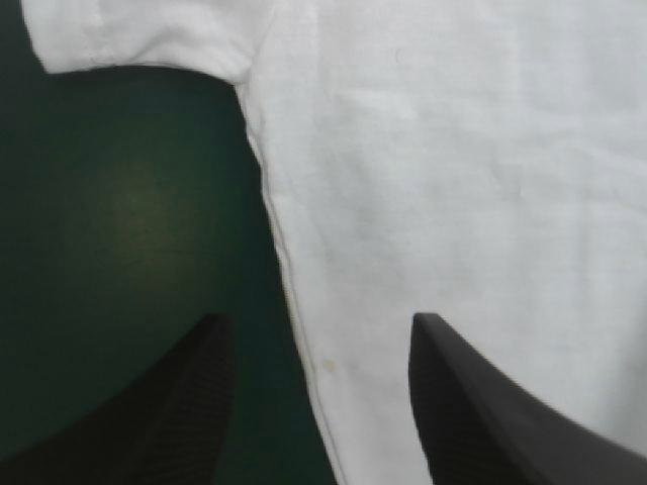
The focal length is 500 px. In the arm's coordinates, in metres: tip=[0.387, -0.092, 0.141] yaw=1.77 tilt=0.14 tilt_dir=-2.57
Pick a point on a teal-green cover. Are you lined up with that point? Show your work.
Teal-green cover: pixel (122, 202)
Going straight down, the gripper lands at: (331, 273)
Gap right in the picture ≈ -0.069 m
Gap up in the picture ≈ 0.026 m
Picture right, in the arm's axes = (cos(yaw), sin(yaw)) = (cos(1.77), sin(1.77)) = (-0.198, 0.980)
Picture up, in the arm's axes = (-sin(yaw), cos(yaw)) = (-0.980, -0.198)
Move = gap right × picture right + gap up × picture up = -0.069 × (-0.198, 0.980) + 0.026 × (-0.980, -0.198) = (-0.012, -0.073) m
Target = tip + move = (0.387, -0.092) + (-0.012, -0.073) = (0.375, -0.165) m
Distance to move = √((-0.012)² + (-0.073)²) = 0.074 m
Lined up (within 0.02 m)? 0.074 ≥ 0.02, so no
